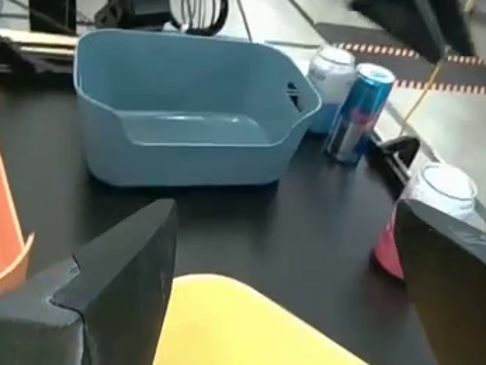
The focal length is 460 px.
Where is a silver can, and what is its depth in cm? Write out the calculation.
Location: (330, 70)
Opposite edges: (311, 132), (339, 48)
Size in the image = sqrt((339 - 311)**2 + (132 - 48)**2) = 89 px
Real size ~ 13.1 cm
Depth = focal length * real size / size in the image = 460 * 13.1 / 89 = 67.7 cm
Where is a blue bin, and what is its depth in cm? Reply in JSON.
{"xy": [193, 111], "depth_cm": 67.2}
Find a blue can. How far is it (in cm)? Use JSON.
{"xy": [364, 110], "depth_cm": 61.5}
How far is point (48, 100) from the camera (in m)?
0.628
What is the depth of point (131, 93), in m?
0.625
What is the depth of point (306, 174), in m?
0.619
